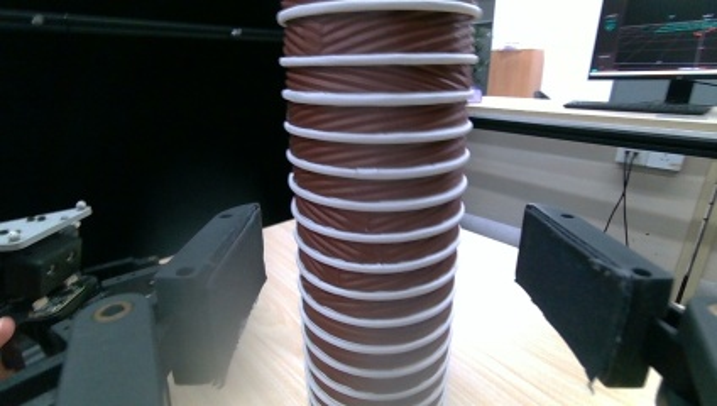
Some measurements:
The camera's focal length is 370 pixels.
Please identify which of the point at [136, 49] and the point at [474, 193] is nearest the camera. The point at [136, 49], I think.
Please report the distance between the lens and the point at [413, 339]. Estimated at 7.0 inches.
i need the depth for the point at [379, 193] Depth: 5.9 inches.
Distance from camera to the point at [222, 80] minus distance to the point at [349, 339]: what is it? About 42.1 inches further away.
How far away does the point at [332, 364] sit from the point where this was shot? Depth: 7.3 inches.
